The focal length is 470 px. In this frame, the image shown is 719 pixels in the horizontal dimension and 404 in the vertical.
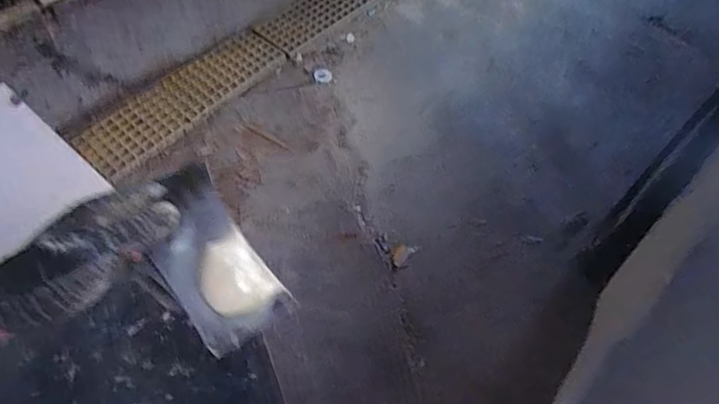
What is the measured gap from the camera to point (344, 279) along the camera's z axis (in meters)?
1.433

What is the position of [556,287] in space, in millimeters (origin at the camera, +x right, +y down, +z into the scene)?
(558, 242, 1343)

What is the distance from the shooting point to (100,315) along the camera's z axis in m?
1.265

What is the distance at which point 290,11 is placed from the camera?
1646 mm

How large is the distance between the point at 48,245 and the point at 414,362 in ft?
3.857

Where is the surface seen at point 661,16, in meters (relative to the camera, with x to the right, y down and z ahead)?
(0.978, -0.602, 1.536)

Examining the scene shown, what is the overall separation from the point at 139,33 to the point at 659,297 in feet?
4.265

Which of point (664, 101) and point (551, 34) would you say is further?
point (551, 34)

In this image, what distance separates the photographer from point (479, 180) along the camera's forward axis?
5.156 feet

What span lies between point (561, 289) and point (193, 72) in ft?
4.252

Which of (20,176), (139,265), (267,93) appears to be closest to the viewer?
(139,265)

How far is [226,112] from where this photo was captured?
1584mm

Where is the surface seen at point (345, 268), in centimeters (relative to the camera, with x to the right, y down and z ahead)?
(-4.2, 20.3, 145.0)

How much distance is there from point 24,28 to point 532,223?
4.696 ft

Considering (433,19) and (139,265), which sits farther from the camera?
(433,19)

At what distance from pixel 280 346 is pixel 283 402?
0.145 m

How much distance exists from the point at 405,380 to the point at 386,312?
192mm

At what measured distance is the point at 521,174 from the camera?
1546 mm

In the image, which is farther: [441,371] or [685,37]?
[685,37]

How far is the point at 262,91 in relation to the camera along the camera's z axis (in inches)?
63.77

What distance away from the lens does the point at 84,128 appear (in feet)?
4.550

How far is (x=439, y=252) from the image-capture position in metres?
1.462

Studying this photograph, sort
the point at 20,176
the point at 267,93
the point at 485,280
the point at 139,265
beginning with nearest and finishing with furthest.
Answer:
the point at 139,265 < the point at 20,176 < the point at 485,280 < the point at 267,93
